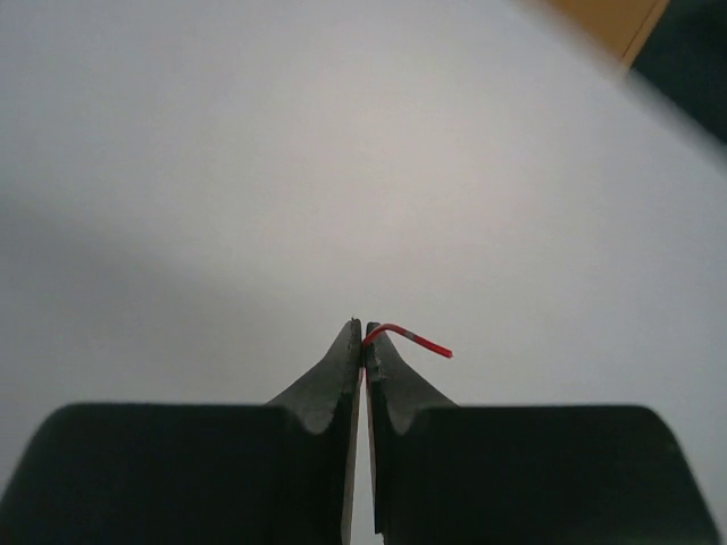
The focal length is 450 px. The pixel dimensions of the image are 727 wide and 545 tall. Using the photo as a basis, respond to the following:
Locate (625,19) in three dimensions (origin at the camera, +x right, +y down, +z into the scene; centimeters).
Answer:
(74.3, -72.5, 125.4)

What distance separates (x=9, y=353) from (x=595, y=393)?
2.147 feet

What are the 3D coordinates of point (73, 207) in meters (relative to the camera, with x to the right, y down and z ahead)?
(-0.270, -0.062, 0.407)

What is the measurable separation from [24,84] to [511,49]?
1.468ft

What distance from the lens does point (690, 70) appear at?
7.446 feet

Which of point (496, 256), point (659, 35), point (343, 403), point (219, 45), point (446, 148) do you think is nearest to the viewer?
point (343, 403)

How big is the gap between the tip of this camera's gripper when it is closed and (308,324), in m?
0.334

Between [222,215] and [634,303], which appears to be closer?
[222,215]

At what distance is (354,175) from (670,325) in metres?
0.436

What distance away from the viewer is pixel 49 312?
1.383 feet

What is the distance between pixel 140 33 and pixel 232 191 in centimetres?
15.5

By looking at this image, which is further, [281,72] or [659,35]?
[659,35]

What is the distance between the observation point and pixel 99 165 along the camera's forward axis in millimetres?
405

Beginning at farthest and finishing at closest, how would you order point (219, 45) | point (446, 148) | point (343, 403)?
point (446, 148)
point (219, 45)
point (343, 403)

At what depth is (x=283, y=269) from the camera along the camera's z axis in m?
0.459

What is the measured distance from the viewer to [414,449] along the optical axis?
3.9 centimetres

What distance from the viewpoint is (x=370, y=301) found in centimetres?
48.3

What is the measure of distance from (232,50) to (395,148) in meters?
0.177

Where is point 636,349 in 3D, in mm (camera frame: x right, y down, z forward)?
(340, 94, 551)

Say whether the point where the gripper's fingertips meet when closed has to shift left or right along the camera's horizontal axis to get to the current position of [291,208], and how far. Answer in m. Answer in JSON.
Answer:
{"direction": "left", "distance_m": 0.068}

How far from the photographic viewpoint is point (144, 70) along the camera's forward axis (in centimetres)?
39.4

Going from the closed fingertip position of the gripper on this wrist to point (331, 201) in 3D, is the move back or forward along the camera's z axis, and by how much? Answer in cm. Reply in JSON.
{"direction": "forward", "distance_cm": 30.2}

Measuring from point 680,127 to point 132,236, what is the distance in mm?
585

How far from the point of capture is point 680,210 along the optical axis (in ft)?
1.666

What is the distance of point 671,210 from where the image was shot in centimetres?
50.6

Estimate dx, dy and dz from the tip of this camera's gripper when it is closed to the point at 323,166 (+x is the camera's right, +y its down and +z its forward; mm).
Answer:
(-35, -125, 292)

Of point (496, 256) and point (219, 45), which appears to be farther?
point (496, 256)
